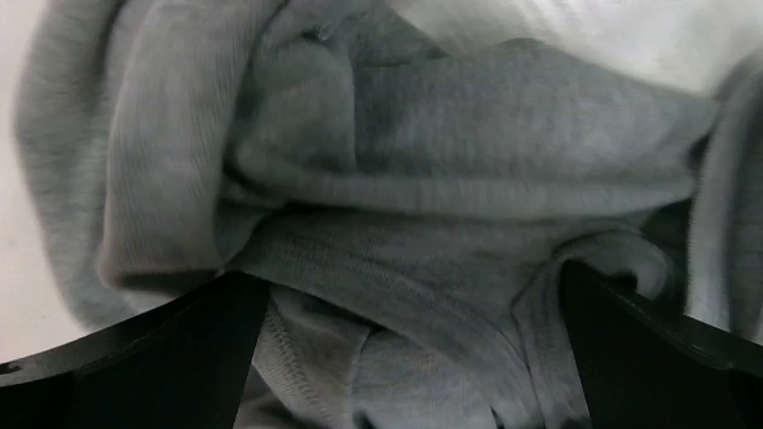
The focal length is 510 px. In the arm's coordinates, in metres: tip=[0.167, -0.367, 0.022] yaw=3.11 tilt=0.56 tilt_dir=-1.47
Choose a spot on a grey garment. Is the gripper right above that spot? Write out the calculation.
Grey garment: pixel (228, 110)
Spot straight below the gripper: (410, 274)
Offset right in the image: about -0.037 m
Offset up in the image: about 0.051 m
Image right, in the arm's axes = (cos(yaw), sin(yaw)) = (cos(3.11), sin(3.11)) = (-1.000, 0.032)
Image up, in the arm's axes = (-sin(yaw), cos(yaw)) = (-0.032, -1.000)
Move = offset right * image right + offset up * image up = -0.037 * (-1.000, 0.032) + 0.051 * (-0.032, -1.000) = (0.035, -0.052) m
Target = tip + move = (0.167, -0.367) + (0.035, -0.052) = (0.202, -0.419) m
Length of the move = sqrt(0.035^2 + (-0.052)^2) = 0.063 m
Lined up (within 0.02 m)? 0.063 >= 0.02, so no
